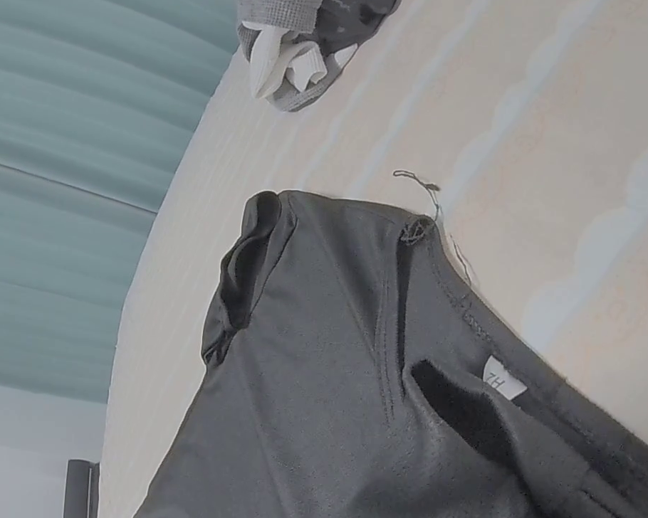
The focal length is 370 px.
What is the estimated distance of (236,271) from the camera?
0.30 m

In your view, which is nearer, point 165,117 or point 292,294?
point 292,294

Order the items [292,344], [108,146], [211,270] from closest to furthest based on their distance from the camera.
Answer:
1. [292,344]
2. [211,270]
3. [108,146]

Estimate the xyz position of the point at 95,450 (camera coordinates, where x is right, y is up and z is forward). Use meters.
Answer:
(-1.563, -1.210, 2.001)

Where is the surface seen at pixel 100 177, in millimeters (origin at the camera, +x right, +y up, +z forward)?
(-984, 400, 1524)

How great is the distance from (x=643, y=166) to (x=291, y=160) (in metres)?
0.29

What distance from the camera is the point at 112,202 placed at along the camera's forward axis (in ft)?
5.26

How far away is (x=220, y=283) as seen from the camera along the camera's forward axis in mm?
299

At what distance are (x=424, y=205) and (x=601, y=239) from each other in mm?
90

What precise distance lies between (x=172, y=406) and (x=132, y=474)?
0.30 m

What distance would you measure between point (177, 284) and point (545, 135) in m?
0.60

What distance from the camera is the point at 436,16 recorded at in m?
0.24

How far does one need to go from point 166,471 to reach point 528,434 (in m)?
0.43

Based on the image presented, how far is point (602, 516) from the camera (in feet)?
0.22

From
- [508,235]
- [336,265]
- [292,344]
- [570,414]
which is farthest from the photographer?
[292,344]

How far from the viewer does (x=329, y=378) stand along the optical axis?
0.626 feet

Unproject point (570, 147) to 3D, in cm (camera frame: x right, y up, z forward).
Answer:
(9.3, 4.7, 12.7)

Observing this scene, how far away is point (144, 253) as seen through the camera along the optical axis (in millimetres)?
1390

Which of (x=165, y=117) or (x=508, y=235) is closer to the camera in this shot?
(x=508, y=235)

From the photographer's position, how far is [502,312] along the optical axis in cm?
12.8

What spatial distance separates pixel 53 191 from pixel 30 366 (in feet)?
4.07

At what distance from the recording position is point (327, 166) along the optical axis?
0.28 meters

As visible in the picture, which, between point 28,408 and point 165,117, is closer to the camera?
point 165,117
